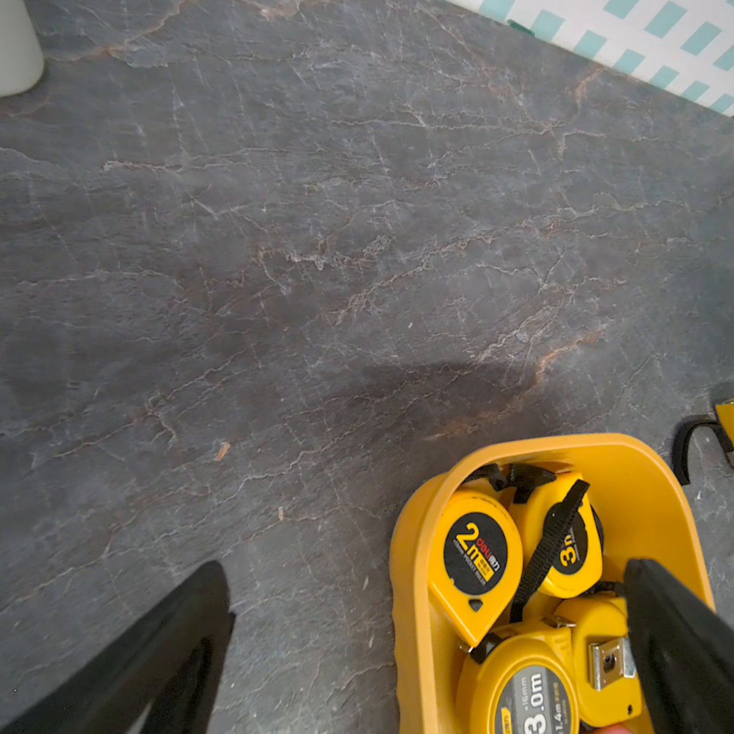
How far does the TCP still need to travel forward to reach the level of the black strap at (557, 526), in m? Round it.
Around 0.09 m forward.

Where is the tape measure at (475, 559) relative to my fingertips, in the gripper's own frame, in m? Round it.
The gripper should go 0.03 m to the right, 0.09 m down and 0.07 m forward.

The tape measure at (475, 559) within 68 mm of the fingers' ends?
no

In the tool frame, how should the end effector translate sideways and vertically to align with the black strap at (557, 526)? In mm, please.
In the end effector's frame, pointing the fingers straight at the black strap at (557, 526) calls for a shift of 69 mm to the right and 79 mm down.

